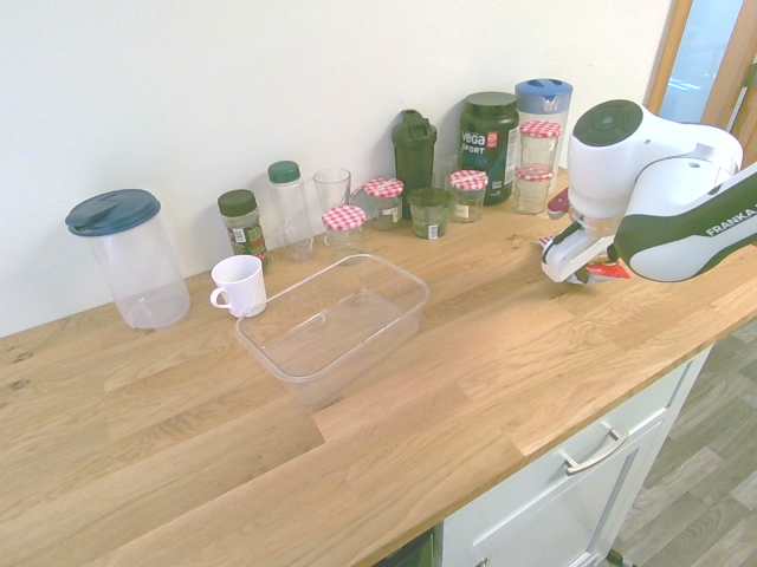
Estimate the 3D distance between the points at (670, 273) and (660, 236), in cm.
4.9
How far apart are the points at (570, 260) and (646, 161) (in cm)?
18.9
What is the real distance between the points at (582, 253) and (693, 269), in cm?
20.3
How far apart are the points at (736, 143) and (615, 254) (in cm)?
29.8
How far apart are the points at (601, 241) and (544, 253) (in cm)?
9.8
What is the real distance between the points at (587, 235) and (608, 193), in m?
0.101
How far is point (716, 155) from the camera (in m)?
0.488
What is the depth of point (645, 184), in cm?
51.4
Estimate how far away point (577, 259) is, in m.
0.683
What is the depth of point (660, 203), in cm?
48.3
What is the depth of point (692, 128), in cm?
50.3
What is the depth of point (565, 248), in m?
0.653
